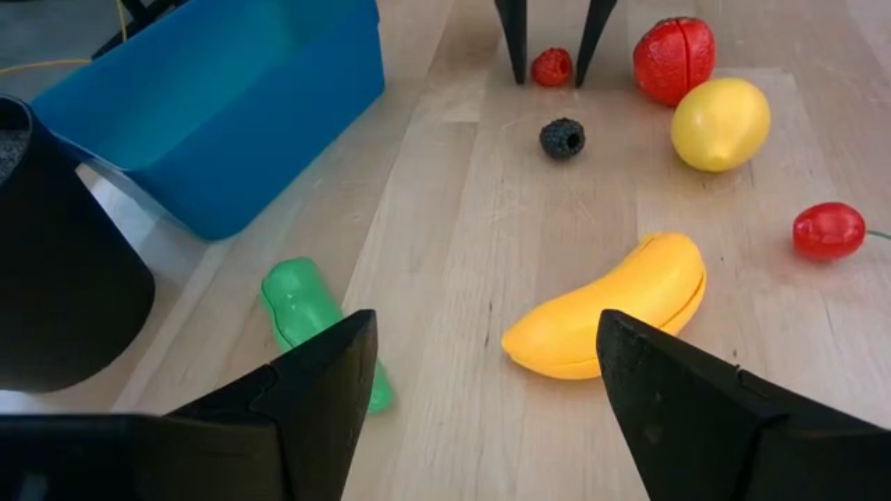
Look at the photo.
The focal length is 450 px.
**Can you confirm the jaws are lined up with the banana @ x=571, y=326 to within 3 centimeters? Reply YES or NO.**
NO

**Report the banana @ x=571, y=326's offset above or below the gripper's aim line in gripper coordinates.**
The up/down move of the end effector in its own frame that lines it up with the banana @ x=571, y=326 is 2.8 centimeters down.

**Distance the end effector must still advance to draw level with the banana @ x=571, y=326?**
The banana @ x=571, y=326: 5.4 centimeters.

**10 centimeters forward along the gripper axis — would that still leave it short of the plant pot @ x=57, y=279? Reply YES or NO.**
NO

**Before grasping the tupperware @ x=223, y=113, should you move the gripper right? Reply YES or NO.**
NO

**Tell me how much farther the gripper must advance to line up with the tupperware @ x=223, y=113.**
13.5 centimeters from the fingertips.

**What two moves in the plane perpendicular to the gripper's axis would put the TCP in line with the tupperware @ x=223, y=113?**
You'd move 12.3 centimeters to the left and 4.6 centimeters up.

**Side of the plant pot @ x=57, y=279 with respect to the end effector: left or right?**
Left, I think.

